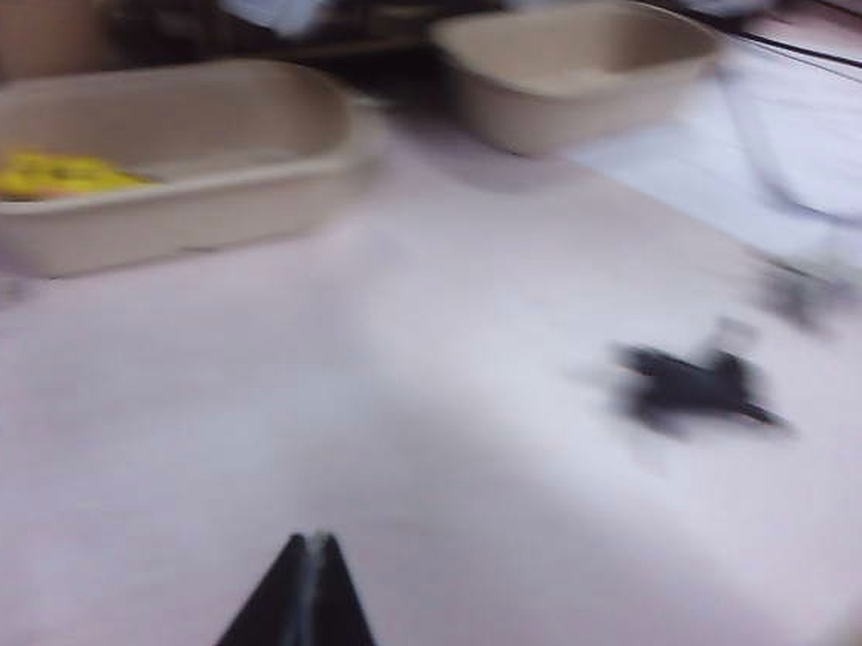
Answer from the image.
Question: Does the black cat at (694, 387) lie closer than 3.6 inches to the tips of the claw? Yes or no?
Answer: no

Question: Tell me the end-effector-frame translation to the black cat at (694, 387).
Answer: right by 4.8 inches, down by 3.2 inches, forward by 5.6 inches

